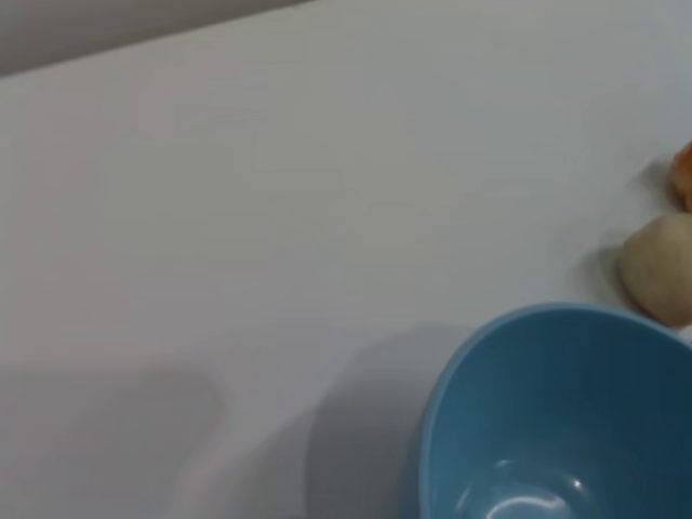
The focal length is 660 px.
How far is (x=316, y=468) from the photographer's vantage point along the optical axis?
24.5 centimetres

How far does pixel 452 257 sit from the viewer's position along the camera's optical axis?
322 mm

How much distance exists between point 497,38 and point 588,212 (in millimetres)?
146

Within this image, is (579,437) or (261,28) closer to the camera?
(579,437)

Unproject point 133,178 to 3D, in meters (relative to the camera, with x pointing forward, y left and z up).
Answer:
(0.294, 0.091, 0.037)

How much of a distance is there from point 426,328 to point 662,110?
0.889ft

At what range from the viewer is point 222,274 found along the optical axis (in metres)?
0.280

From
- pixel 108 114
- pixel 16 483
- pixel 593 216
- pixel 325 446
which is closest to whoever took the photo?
pixel 16 483

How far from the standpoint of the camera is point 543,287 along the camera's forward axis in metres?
0.329

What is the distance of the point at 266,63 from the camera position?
364 mm

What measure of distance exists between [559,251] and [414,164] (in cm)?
8.8

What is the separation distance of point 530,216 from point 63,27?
0.854ft

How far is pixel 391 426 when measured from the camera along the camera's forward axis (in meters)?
0.263

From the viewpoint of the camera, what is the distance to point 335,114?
35.7cm

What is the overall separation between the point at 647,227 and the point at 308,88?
19.0 cm

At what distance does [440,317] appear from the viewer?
300 mm

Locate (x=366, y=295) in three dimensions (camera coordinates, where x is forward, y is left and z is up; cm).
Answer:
(29.5, -1.2, -1.5)

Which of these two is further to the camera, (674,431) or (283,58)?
(283,58)

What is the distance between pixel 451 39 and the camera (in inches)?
16.83

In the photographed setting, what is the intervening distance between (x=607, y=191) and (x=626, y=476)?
0.613 feet

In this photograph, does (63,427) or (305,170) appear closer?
(63,427)

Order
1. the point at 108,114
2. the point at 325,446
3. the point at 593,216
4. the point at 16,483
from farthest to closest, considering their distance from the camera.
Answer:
the point at 593,216 → the point at 108,114 → the point at 325,446 → the point at 16,483

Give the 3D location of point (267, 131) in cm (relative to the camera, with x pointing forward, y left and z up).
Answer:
(33.5, 3.6, 6.7)
